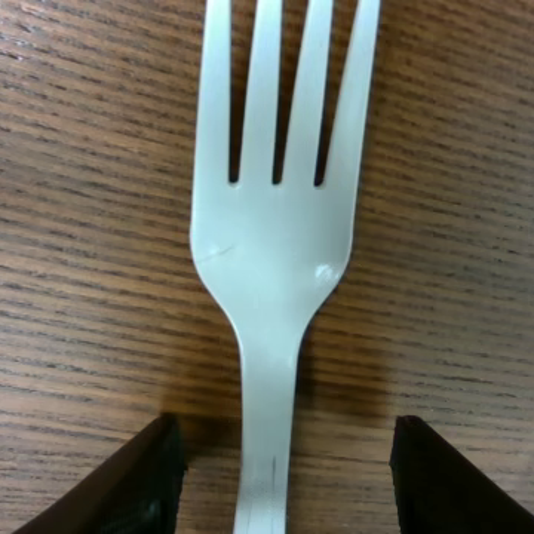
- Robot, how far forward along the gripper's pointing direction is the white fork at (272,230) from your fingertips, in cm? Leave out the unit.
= 0.6
